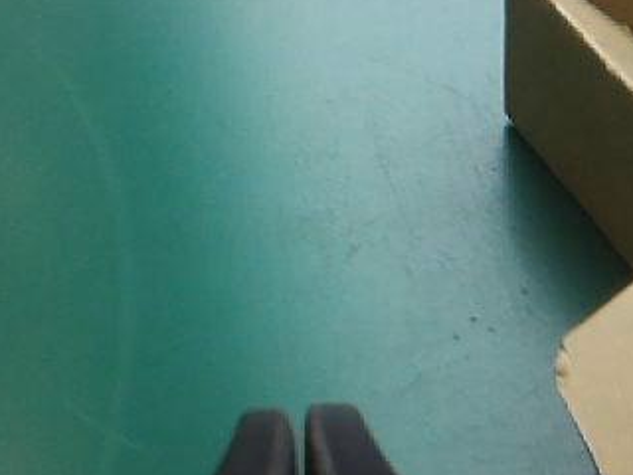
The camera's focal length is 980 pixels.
Question: Estimate the camera's range to the surface at [220, 412]. Reply in plain English.
Answer: About 438 mm.

Question: Estimate the camera's range to the surface at [190, 355]. Reply in plain English.
Answer: About 464 mm.

Question: Estimate the camera's range to the surface at [335, 394]. Reply in plain English.
Answer: About 440 mm.

Question: Estimate the camera's range to the surface at [90, 456]. Reply in plain English.
Answer: About 429 mm.

